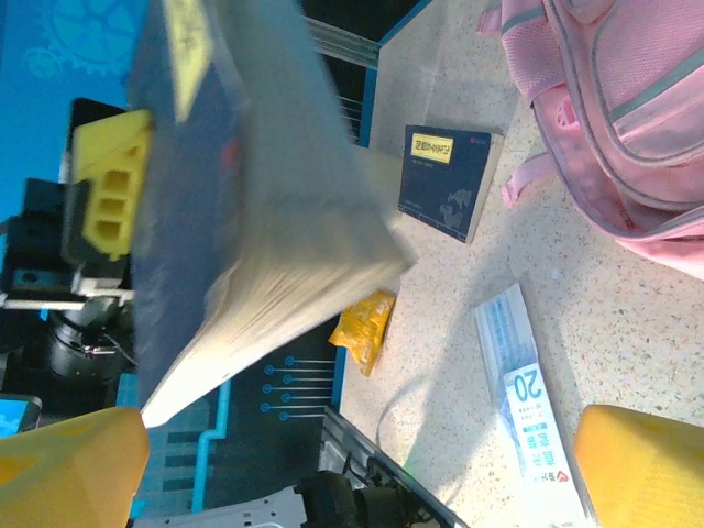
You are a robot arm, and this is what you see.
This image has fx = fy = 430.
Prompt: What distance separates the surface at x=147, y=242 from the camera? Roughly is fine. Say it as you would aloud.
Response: Seventeen centimetres

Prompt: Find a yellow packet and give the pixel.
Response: x=363, y=323

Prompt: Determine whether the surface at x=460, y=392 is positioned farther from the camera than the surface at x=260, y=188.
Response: Yes

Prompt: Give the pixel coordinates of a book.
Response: x=254, y=198

